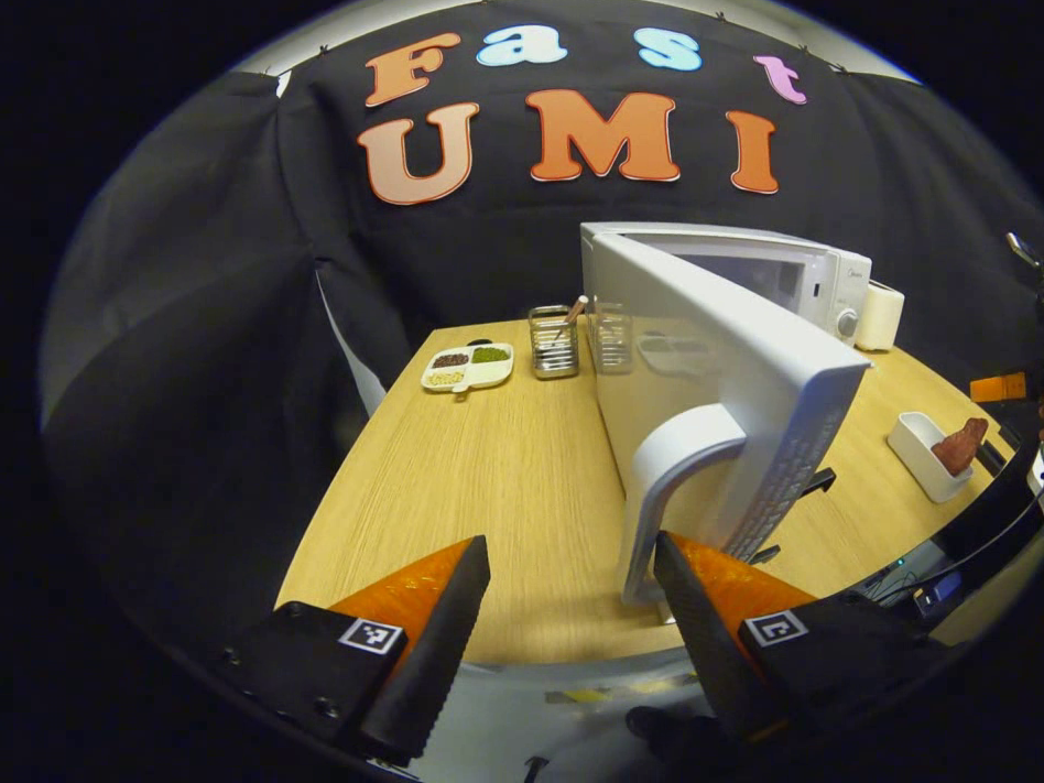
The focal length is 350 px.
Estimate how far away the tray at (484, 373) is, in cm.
65.1
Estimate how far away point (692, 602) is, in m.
0.09
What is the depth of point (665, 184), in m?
0.70
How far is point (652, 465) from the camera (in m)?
0.11
